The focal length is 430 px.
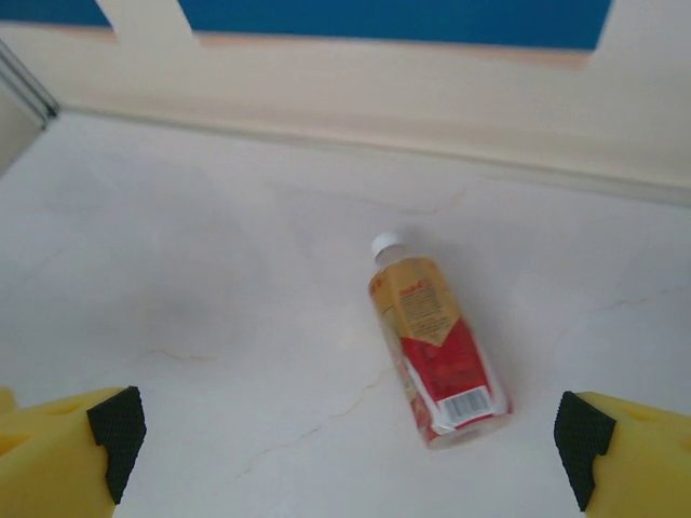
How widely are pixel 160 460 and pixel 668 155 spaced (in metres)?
0.541

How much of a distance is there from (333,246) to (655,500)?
38.8 cm

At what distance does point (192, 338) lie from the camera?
0.419 meters

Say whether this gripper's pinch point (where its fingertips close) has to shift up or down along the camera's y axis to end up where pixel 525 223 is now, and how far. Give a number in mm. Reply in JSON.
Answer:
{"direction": "up", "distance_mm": 68}

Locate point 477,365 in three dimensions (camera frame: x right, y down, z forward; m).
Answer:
(0.094, 0.074, 0.295)

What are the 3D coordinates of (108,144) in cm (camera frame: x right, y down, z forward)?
(-34.3, -16.8, 61.5)

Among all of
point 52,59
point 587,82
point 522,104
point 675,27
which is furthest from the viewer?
point 52,59

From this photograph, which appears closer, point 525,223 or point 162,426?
point 162,426

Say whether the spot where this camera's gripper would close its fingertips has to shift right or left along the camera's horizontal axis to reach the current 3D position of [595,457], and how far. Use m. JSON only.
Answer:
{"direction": "right", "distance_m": 0.047}

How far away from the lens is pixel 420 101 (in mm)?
449

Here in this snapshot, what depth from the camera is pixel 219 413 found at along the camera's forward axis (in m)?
0.374

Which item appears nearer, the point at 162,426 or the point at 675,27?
the point at 675,27

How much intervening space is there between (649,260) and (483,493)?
0.251 metres

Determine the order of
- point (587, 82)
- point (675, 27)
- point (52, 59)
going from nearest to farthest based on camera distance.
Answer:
point (675, 27) < point (587, 82) < point (52, 59)

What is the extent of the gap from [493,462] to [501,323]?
114mm

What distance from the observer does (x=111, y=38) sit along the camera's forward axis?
0.534 m

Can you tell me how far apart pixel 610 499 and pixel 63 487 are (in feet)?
0.313

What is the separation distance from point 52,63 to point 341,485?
70.2 cm

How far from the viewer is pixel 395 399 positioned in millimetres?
354

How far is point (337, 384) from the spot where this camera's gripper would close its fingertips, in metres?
0.285

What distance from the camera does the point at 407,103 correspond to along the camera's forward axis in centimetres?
45.6

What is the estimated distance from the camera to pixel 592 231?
0.401 m

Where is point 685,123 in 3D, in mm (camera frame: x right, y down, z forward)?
(299, -119, 368)

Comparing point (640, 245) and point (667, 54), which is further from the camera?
point (640, 245)

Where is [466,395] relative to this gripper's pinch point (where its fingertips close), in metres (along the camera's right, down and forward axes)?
(0.082, 0.058, 0.190)

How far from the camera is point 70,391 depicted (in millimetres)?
414

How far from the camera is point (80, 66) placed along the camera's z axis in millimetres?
608
